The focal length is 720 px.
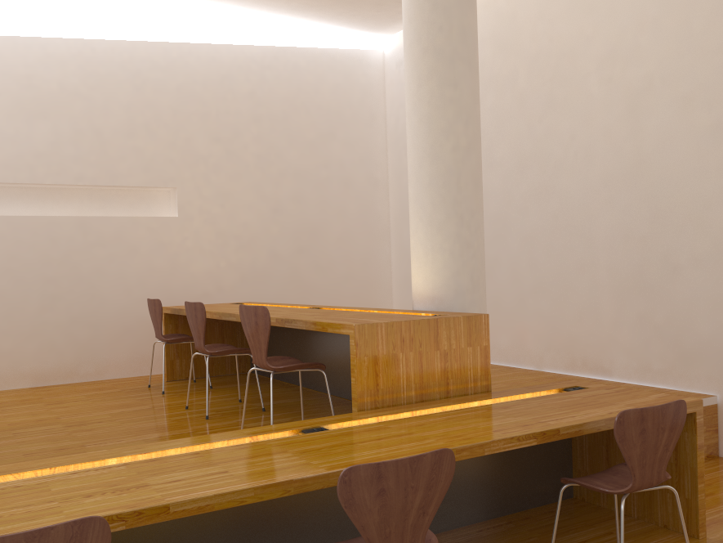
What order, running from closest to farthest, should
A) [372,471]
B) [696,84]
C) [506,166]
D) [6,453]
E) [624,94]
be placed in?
[372,471], [6,453], [696,84], [624,94], [506,166]

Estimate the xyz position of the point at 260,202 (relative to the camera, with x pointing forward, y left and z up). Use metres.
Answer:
(6.86, 0.96, 0.65)

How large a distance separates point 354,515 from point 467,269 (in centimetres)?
226

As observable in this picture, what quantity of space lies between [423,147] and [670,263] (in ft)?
6.19

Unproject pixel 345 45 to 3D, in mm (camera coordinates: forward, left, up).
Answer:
(7496, 167, 2319)

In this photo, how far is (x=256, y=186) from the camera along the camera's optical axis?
270 inches

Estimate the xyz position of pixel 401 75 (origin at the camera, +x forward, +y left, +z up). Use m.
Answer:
(7.32, -0.40, 1.96)

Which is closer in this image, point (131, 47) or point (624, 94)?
point (624, 94)

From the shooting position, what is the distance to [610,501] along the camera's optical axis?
3.52 metres

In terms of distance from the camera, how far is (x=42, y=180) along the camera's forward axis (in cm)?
591

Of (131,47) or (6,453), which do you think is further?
(131,47)

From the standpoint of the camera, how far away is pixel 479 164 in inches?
161

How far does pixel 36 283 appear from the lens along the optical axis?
19.3ft

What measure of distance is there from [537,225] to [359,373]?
3023 mm

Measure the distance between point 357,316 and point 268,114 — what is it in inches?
146

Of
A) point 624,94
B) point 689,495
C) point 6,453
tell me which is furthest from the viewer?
point 624,94

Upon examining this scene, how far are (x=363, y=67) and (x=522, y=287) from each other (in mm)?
3006

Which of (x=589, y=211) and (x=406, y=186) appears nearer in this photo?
(x=589, y=211)

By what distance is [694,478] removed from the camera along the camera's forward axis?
10.2 feet

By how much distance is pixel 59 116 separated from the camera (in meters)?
5.99

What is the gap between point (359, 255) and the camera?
7393 millimetres

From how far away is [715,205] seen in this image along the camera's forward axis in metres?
4.40

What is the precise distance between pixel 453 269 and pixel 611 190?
1741 millimetres
